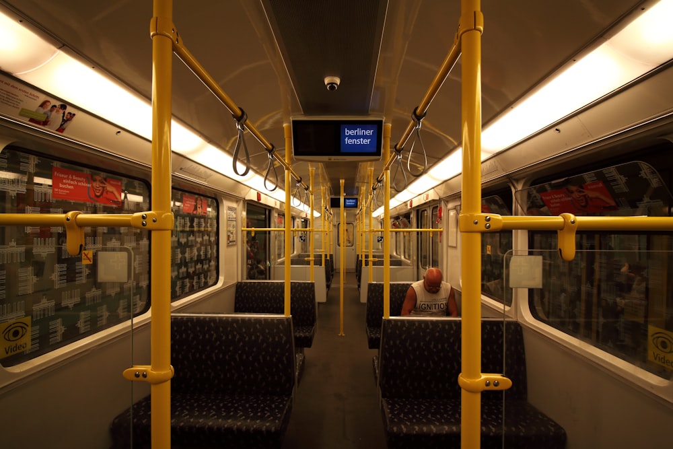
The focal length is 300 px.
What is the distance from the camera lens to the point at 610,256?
67.0 inches

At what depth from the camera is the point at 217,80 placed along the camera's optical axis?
2098 mm

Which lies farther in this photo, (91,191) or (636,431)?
(91,191)

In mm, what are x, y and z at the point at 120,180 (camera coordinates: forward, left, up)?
(2594, 1861, 383)

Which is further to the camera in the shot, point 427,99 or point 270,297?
point 270,297

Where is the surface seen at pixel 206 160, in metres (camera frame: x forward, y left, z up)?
(3.18, 1.37, 0.68)

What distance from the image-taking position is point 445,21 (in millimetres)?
1574

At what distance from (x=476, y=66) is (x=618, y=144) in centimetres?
134

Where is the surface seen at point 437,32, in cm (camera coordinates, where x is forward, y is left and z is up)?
(167, -56, 107)

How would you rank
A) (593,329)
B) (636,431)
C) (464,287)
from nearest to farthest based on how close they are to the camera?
(464,287)
(636,431)
(593,329)

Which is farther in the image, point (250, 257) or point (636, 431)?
point (250, 257)

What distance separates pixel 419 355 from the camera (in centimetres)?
233

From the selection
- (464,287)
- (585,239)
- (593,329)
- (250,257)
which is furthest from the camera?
(250,257)

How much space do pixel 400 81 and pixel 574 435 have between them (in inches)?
94.6

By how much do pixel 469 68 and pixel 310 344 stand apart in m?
3.59

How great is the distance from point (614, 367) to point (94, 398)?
3.11 meters

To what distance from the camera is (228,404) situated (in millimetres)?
2234

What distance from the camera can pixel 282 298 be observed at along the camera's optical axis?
4.22 m

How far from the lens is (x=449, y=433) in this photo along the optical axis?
193 cm

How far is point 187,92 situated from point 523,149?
2.51m

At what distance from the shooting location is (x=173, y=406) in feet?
7.20

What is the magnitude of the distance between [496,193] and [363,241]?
10.5 feet

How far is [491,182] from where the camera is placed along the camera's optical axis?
3.02 meters
